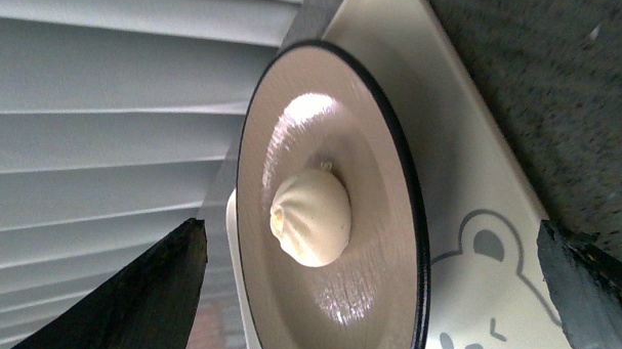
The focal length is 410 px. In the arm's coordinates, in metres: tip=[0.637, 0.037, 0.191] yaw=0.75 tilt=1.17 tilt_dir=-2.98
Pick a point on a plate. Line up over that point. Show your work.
Plate: pixel (348, 319)
Spot straight below the gripper: (587, 208)
Gap right in the image: about -0.118 m
Gap up in the image: about -0.080 m
Image right, in the arm's axes = (cos(yaw), sin(yaw)) = (cos(0.75), sin(0.75)) = (0.732, 0.682)
Image up, in the arm's axes = (-sin(yaw), cos(yaw)) = (-0.682, 0.732)
Move = gap right * image right + gap up * image up = -0.118 * (0.732, 0.682) + (-0.080) * (-0.682, 0.732) = (-0.032, -0.139) m
Target = tip + move = (0.637, 0.037) + (-0.032, -0.139) = (0.605, -0.102) m
Length of the move = sqrt((-0.032)^2 + (-0.139)^2) = 0.143 m
Lined up already (within 0.02 m)? 0.143 >= 0.02, so no
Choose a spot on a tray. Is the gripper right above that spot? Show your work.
Tray: pixel (451, 185)
Spot straight below the gripper: (587, 208)
Gap right in the image: about -0.061 m
Gap up in the image: about 0.002 m
Image right, in the arm's axes = (cos(yaw), sin(yaw)) = (cos(0.75), sin(0.75)) = (0.732, 0.682)
Image up, in the arm's axes = (-sin(yaw), cos(yaw)) = (-0.682, 0.732)
Move = gap right * image right + gap up * image up = -0.061 * (0.732, 0.682) + 0.002 * (-0.682, 0.732) = (-0.046, -0.040) m
Target = tip + move = (0.637, 0.037) + (-0.046, -0.040) = (0.591, -0.003) m
Length of the move = sqrt((-0.046)^2 + (-0.040)^2) = 0.061 m
Lined up (within 0.02 m)? 0.061 >= 0.02, so no
